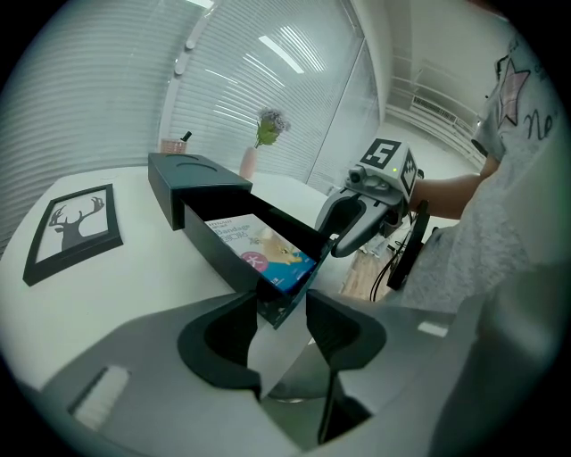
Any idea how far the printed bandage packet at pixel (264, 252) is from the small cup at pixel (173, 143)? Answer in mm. 431
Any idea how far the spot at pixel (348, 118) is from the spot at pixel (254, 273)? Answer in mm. 1665
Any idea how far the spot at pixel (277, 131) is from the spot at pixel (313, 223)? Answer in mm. 369
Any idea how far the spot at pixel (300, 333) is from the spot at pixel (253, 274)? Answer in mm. 86
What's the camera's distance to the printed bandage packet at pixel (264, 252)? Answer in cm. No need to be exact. 13
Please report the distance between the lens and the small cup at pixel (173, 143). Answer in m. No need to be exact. 0.29
